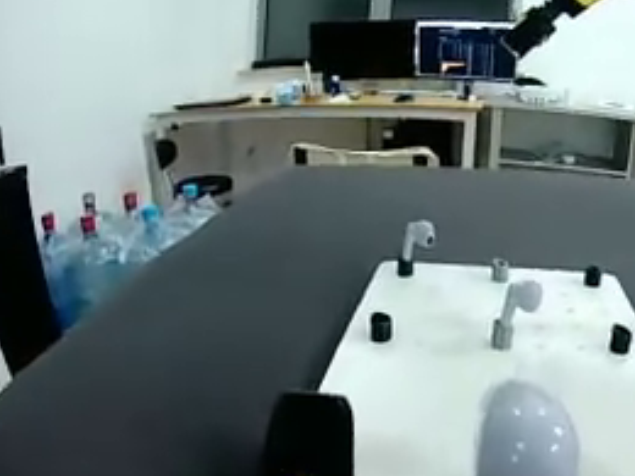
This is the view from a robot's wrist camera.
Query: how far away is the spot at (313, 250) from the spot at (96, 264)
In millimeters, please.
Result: 1471 mm
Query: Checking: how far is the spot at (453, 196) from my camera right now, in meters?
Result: 0.527 m from the camera.
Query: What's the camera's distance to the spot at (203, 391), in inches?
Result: Looks like 9.3 in.
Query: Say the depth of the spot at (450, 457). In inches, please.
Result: Somewhere near 6.6 in.
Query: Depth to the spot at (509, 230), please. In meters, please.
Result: Depth: 0.415 m.
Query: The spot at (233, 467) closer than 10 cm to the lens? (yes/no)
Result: no
